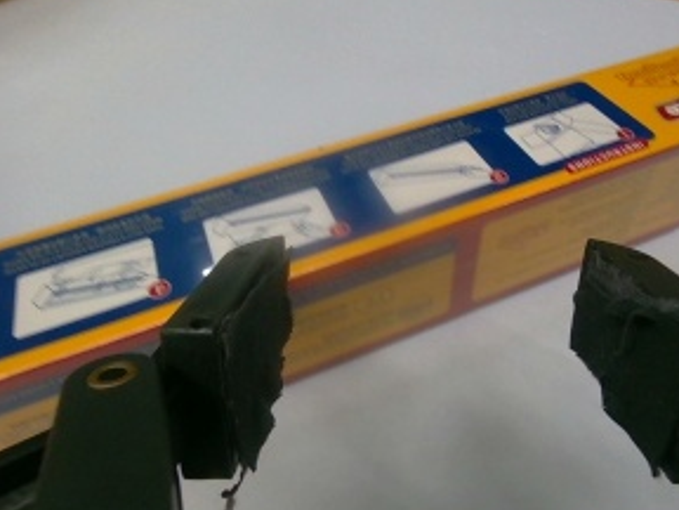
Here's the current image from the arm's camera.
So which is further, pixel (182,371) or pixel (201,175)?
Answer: The farther one is pixel (201,175).
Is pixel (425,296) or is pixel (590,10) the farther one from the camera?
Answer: My answer is pixel (590,10).
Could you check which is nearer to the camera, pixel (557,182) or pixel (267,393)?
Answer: Pretty sure it's pixel (267,393).
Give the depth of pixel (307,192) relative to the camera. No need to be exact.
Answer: 167 mm from the camera.
